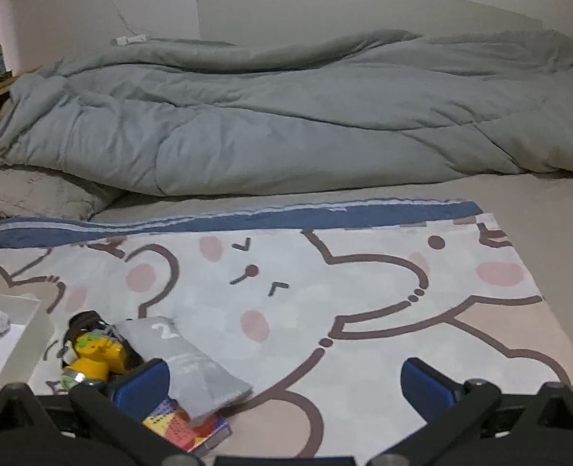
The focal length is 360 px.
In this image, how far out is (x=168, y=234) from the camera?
48.5 centimetres

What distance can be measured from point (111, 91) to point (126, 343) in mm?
605

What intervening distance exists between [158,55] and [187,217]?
477 mm

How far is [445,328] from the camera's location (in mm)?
341

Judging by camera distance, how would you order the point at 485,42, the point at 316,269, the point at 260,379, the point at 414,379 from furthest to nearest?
the point at 485,42 > the point at 316,269 > the point at 260,379 > the point at 414,379

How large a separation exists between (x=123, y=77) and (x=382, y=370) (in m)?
0.783

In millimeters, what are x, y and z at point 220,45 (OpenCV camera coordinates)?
(-190, -551, 938)

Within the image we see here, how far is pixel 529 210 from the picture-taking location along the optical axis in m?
0.530

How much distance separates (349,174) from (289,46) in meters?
0.438

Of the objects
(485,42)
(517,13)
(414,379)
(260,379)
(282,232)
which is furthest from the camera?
(517,13)

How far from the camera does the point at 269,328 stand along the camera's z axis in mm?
369

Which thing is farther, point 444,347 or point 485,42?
point 485,42

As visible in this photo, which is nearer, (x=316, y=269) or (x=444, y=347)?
(x=444, y=347)

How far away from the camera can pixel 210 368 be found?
296 millimetres

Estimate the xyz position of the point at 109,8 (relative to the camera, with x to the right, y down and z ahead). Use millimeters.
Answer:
(-573, -757, 909)

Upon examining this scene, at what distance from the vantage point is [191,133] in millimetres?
643

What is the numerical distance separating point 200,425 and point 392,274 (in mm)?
275

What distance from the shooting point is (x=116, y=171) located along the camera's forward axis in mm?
604

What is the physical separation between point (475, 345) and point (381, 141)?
0.409 metres

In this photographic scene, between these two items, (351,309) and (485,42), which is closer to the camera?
(351,309)

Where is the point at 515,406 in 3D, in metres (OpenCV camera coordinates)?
(0.059, 0.042, 0.070)

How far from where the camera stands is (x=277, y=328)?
36.8 cm

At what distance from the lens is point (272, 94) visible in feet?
2.215
